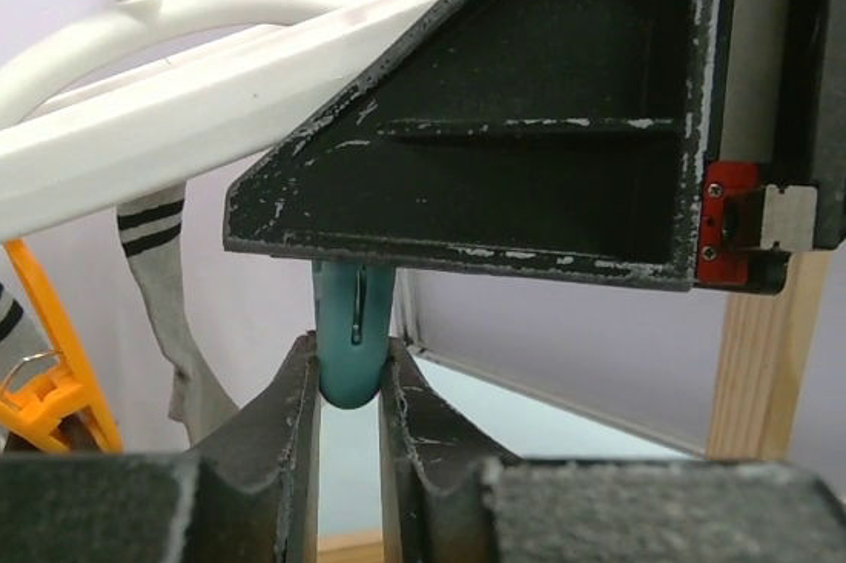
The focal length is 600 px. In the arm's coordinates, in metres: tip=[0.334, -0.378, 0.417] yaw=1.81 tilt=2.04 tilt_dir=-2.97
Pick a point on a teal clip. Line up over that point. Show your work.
Teal clip: pixel (353, 339)
Spot straight below the gripper: (352, 352)
Offset right in the image ≈ 0.002 m
Offset up in the image ≈ -0.021 m, after correcting for the viewing angle (in raw pixels, the point is above the landing spot)
Image right, in the arm's axes = (cos(yaw), sin(yaw)) = (cos(1.81), sin(1.81)) = (-0.237, 0.972)
Image up, in the arm's axes = (-sin(yaw), cos(yaw)) = (-0.972, -0.237)
Move = offset right × image right + offset up × image up = 0.002 × (-0.237, 0.972) + (-0.021) × (-0.972, -0.237) = (0.020, 0.007) m
New position = tip + move = (0.334, -0.378) + (0.020, 0.007) = (0.354, -0.371) m
Distance to move = √(0.020² + 0.007²) = 0.021 m
Lined up already (within 0.02 m)? 0.021 ≥ 0.02, so no
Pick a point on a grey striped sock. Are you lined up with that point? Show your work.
Grey striped sock: pixel (163, 290)
Spot straight below the gripper: (352, 352)
Offset right in the image ≈ -0.145 m
Offset up in the image ≈ 0.243 m
Image right, in the arm's axes = (cos(yaw), sin(yaw)) = (cos(1.81), sin(1.81)) = (-0.237, 0.972)
Image up, in the arm's axes = (-sin(yaw), cos(yaw)) = (-0.972, -0.237)
Move = offset right × image right + offset up × image up = -0.145 × (-0.237, 0.972) + 0.243 × (-0.972, -0.237) = (-0.202, -0.199) m
New position = tip + move = (0.334, -0.378) + (-0.202, -0.199) = (0.132, -0.577) m
Distance to move = √((-0.202)² + (-0.199)²) = 0.284 m
Lined up (within 0.02 m)? 0.284 ≥ 0.02, so no
